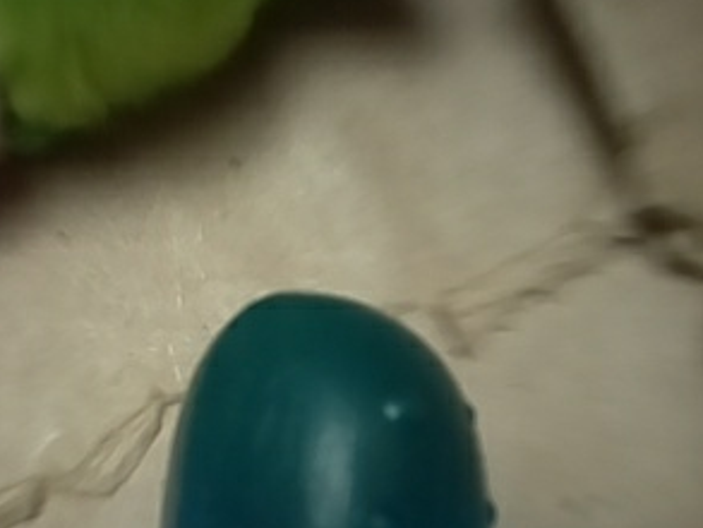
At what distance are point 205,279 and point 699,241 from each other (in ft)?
0.181

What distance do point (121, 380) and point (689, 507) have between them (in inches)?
2.51

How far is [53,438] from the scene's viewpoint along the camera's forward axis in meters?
0.082

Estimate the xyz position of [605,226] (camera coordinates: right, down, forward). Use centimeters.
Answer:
(2.9, -0.4, 9.4)

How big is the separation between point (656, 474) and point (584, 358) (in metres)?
0.015

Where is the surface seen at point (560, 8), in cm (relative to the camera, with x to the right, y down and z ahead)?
(2.5, -3.0, 10.1)

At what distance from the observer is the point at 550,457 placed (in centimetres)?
8.8

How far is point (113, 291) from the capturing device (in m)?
0.087

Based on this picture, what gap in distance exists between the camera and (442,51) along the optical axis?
0.099 meters

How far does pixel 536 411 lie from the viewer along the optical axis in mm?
89

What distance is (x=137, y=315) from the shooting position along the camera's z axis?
0.087 meters

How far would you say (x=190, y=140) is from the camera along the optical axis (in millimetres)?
94

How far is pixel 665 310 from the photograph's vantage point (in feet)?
0.304

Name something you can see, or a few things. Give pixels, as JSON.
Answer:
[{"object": "plastic pickle", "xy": [334, 512]}]

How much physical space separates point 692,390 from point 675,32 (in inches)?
1.59
